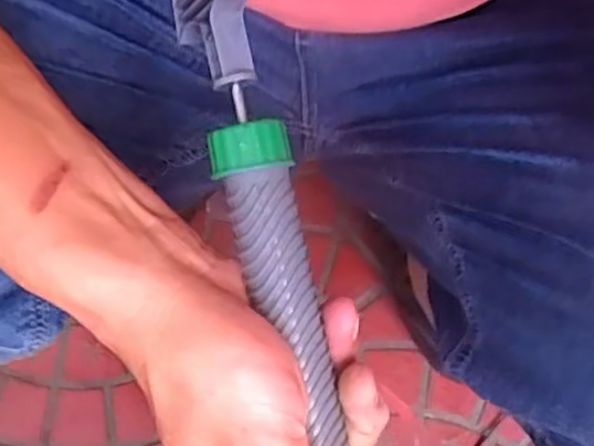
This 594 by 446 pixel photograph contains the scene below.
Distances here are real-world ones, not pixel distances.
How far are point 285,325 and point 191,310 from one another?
4.1 centimetres

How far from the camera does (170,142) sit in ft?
1.458

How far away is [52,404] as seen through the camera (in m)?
0.676

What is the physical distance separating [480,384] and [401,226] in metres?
0.114

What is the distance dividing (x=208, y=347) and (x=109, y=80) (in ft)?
0.740

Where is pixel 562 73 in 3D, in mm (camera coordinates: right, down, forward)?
(135, -74, 384)

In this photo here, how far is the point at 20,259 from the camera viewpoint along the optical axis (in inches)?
10.52

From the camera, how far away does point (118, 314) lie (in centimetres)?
25.9

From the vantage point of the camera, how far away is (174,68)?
444mm

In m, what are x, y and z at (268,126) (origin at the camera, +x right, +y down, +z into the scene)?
(-0.010, -0.035, 0.276)

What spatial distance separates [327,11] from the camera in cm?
44.0

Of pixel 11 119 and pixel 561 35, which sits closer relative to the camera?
pixel 11 119

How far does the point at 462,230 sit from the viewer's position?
0.372 meters

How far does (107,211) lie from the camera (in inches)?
10.85

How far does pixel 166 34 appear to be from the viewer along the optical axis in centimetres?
44.1

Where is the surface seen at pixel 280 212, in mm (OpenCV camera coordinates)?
(-6, -3, 281)

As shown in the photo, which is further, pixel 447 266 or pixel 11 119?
pixel 447 266

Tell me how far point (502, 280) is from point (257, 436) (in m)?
0.153

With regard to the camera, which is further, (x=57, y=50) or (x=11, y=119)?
(x=57, y=50)

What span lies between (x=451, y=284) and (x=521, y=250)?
2.08 inches

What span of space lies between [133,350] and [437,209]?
0.656 ft
